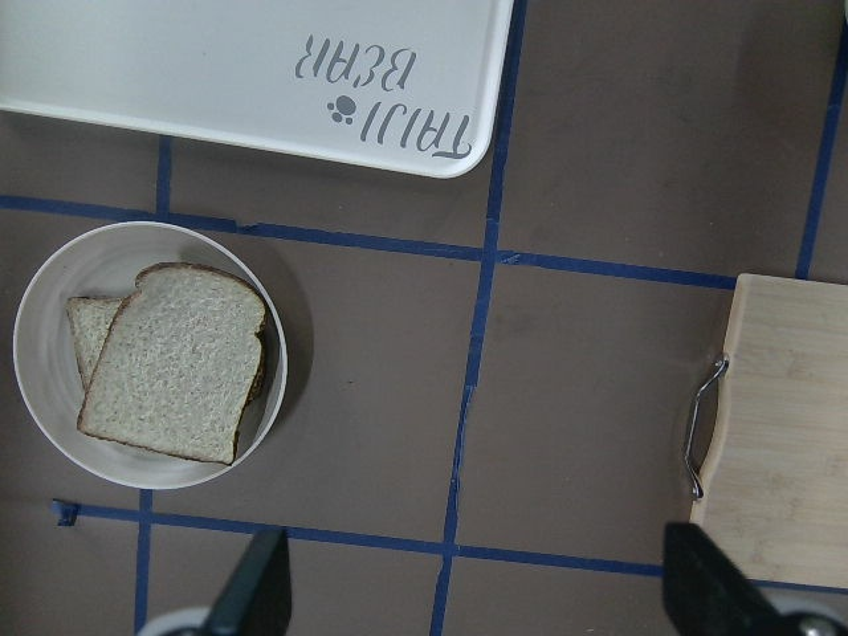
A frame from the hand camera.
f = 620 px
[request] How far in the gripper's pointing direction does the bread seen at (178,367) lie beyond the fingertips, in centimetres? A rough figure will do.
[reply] 26
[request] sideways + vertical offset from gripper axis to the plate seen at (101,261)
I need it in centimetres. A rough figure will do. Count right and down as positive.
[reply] (-25, -7)
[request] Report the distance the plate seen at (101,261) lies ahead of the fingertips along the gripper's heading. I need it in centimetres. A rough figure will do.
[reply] 30
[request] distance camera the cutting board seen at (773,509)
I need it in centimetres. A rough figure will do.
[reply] 47
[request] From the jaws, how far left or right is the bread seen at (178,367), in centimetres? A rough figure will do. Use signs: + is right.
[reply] -18
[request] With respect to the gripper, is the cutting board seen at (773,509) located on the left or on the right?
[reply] right
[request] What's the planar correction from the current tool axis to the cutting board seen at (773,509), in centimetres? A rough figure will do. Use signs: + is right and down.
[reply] (25, 12)
